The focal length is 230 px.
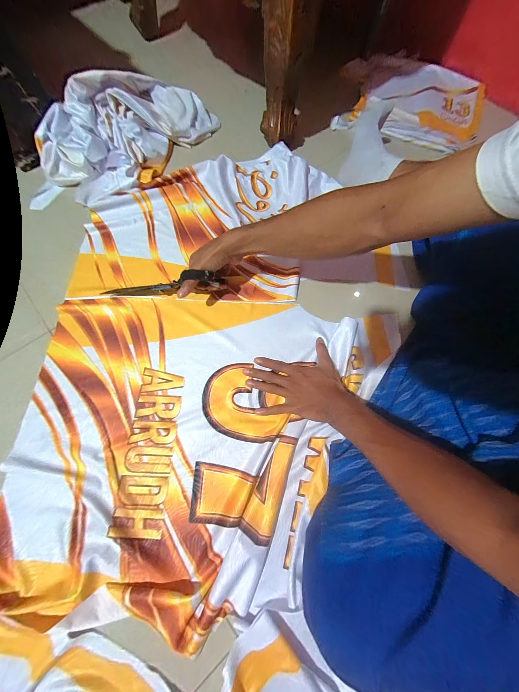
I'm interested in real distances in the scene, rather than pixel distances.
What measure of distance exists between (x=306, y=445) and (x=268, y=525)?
0.128 meters

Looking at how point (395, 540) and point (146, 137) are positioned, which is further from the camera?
point (146, 137)

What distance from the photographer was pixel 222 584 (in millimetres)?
308

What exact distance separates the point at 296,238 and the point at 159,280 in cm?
32.0

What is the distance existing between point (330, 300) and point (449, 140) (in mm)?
633

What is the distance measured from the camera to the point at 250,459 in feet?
1.255

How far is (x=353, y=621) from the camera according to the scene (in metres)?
0.241

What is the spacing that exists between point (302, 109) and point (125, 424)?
3.398 ft

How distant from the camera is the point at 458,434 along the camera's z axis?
1.051 ft

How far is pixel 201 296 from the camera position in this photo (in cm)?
48.1

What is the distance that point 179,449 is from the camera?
0.387 metres

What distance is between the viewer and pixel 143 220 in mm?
535

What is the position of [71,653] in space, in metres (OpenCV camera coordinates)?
(-0.250, 0.409, 0.302)

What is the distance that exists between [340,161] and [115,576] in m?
1.023

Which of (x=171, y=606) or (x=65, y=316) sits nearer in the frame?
(x=171, y=606)

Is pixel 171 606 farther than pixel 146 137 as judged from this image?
No

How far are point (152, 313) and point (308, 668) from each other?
586 millimetres

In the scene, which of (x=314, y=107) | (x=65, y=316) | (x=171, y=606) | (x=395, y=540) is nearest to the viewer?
(x=395, y=540)

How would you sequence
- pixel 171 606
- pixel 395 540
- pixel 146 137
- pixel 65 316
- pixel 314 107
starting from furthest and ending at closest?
pixel 314 107 → pixel 146 137 → pixel 65 316 → pixel 171 606 → pixel 395 540

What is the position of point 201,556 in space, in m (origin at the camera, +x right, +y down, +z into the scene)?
(-0.086, 0.313, 0.338)

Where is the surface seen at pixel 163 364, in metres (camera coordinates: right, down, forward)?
(-0.183, 0.035, 0.434)

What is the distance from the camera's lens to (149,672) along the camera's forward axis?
0.298 meters

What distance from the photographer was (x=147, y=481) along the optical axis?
0.372m
